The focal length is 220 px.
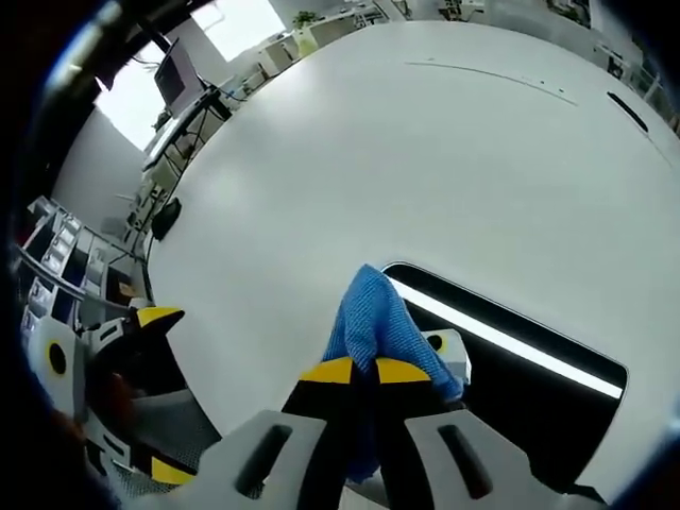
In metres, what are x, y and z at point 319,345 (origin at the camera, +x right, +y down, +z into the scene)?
(-0.022, 0.063, 0.147)

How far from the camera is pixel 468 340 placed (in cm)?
11.3

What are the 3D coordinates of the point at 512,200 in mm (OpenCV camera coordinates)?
(124, -44, 135)

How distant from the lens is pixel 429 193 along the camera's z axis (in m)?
0.16

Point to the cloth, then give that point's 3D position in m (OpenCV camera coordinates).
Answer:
(372, 318), at (0.010, 0.029, 0.104)

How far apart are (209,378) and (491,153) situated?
0.35 m

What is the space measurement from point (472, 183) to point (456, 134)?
2.56 inches

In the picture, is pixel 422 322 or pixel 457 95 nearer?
pixel 422 322

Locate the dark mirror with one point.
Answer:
(531,384)

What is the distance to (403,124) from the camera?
0.665ft

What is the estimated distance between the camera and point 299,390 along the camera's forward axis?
7.4 centimetres

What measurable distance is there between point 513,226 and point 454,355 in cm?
9.9

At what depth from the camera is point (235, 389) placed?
15.6cm

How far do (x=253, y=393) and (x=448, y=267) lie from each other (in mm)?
183

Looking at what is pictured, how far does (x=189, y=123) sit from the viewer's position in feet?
1.95

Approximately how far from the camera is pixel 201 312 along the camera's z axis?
20.6 cm

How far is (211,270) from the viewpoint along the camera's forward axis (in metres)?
0.22

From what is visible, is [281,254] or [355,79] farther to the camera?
[355,79]

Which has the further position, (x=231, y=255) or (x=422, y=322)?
(x=231, y=255)
